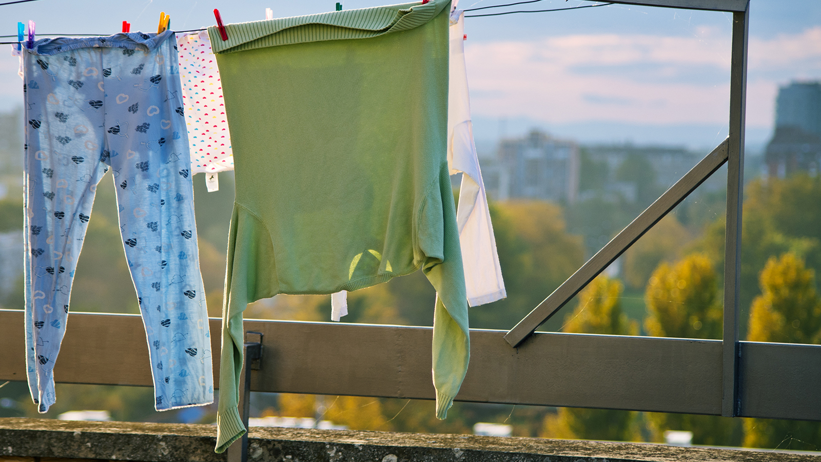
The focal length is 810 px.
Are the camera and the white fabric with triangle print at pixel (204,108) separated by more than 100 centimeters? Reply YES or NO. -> YES
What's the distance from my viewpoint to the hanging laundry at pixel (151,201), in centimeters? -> Roughly 189.6 centimeters
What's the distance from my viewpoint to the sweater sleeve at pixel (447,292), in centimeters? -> Roughly 166.6 centimeters
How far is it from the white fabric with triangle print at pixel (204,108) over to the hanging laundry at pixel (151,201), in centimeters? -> Roughly 26.9 centimeters
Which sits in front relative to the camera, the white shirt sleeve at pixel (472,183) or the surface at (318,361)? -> The white shirt sleeve at pixel (472,183)
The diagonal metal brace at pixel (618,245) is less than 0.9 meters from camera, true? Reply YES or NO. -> NO
